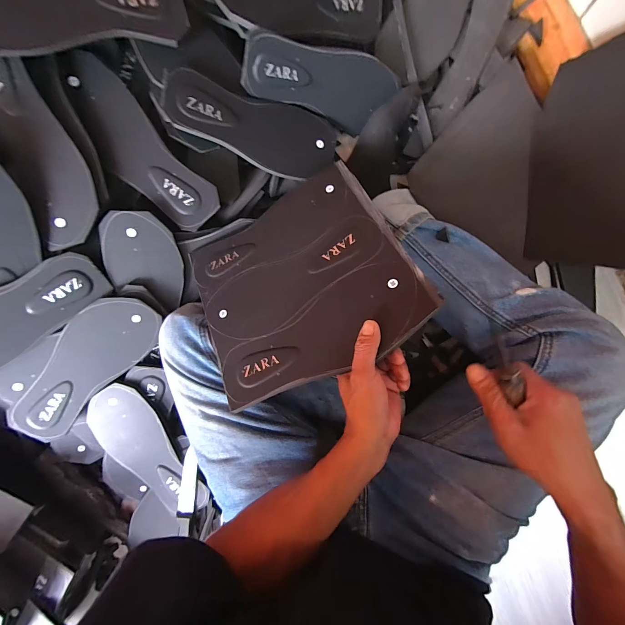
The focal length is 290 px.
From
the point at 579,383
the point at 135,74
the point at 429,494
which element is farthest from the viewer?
the point at 135,74

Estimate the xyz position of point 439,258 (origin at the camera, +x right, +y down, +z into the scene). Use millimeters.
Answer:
(179, -76, 410)

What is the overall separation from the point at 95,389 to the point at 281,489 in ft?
1.074

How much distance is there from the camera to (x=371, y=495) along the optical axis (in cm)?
36.7

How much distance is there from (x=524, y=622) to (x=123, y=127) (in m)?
0.974

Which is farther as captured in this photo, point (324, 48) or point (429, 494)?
point (324, 48)

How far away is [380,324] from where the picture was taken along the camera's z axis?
0.994ft

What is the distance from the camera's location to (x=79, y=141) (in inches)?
14.60

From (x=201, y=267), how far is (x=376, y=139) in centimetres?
32.8

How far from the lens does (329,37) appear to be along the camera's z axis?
427 mm

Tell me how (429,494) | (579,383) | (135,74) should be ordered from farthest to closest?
(135,74), (429,494), (579,383)

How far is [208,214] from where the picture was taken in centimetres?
43.8

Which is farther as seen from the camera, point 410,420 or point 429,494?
point 410,420

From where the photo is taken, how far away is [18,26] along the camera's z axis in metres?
0.329

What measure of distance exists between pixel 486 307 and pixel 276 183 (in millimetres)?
370

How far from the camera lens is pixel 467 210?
467 mm

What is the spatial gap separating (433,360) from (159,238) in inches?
18.48

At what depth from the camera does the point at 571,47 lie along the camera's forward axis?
1.496 feet

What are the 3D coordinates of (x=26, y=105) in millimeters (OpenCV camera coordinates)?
(-345, -249, 351)

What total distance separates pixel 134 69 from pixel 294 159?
0.241 meters

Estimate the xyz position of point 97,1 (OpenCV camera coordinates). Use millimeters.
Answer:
(-252, -365, 341)

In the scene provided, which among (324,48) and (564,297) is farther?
(324,48)

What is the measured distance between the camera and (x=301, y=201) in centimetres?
40.9
